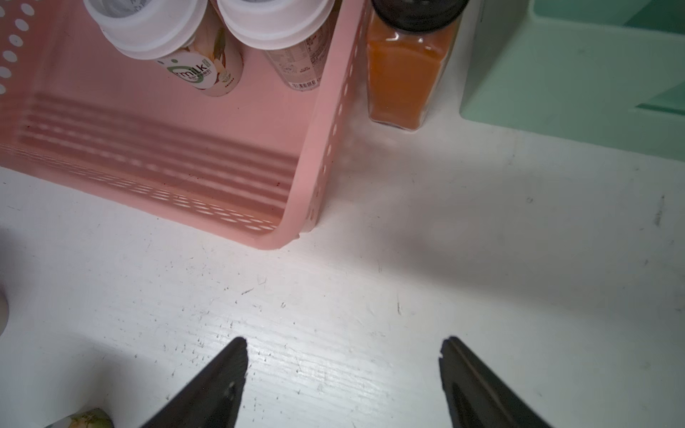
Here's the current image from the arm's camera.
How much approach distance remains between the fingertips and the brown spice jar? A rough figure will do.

That'd be 0.08 metres.

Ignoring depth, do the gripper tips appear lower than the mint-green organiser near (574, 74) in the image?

Yes.

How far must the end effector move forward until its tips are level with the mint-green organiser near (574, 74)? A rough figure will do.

0.08 metres more.

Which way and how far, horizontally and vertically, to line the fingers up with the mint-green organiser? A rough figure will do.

The move is 0.12 metres right and 0.09 metres up.

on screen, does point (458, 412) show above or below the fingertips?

In the shot, point (458, 412) is below the fingertips.

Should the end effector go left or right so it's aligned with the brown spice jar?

Looks like right.

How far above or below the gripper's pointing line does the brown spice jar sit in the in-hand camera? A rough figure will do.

Looks like 0.10 metres up.

